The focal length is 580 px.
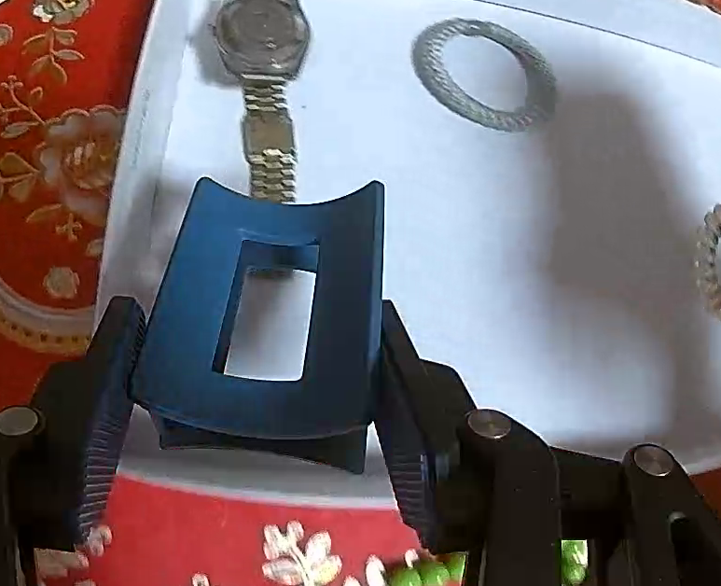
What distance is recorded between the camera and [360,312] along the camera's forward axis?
0.376ft

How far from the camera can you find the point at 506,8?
0.241 meters

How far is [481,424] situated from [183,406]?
0.055m

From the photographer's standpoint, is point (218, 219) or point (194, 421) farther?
point (218, 219)

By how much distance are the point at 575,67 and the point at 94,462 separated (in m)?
0.252

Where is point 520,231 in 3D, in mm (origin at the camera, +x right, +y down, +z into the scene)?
(61, -21, 212)

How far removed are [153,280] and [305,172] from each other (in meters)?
0.065

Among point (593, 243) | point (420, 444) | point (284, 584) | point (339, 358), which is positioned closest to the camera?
point (420, 444)

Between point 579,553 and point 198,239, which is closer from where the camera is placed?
point 198,239

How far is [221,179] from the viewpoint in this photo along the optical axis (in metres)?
0.189

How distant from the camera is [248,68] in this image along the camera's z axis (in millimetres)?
181

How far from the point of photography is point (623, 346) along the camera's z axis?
0.213 meters

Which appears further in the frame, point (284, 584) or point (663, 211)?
point (663, 211)

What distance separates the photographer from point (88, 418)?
78 mm

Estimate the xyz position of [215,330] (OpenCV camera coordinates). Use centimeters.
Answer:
(-3.0, 0.8, 11.7)

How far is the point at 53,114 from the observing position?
18.1 cm

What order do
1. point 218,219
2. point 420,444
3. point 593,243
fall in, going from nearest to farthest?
1. point 420,444
2. point 218,219
3. point 593,243

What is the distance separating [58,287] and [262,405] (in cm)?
10.3

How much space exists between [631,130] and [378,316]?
0.194 metres

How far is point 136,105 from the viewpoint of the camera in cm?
15.7

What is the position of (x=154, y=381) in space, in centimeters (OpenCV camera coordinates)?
(-3.9, 1.8, 10.6)

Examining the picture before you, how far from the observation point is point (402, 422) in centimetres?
9.2

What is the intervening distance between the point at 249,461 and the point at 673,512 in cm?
11.0
